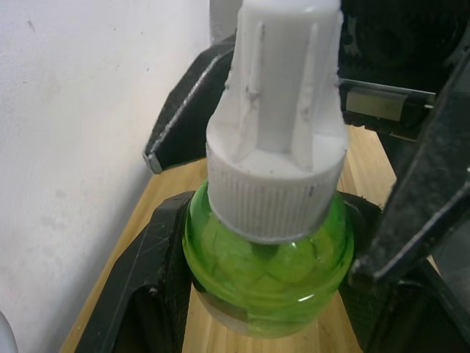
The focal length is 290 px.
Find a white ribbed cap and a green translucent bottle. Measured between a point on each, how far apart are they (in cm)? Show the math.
White ribbed cap: at (277, 135), depth ≈ 5.2 cm
Green translucent bottle: at (265, 290), depth ≈ 6.0 cm
Offset in the image plane ≈ 3.1 cm
Depth offset = 6.0 - 5.2 = 0.8 cm
Distance = sqrt(offset in the image plane^2 + depth offset^2) = sqrt(3.1^2 + 0.8^2) = 3.2 cm
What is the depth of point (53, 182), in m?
0.225
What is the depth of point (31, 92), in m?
0.196
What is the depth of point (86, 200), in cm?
26.7
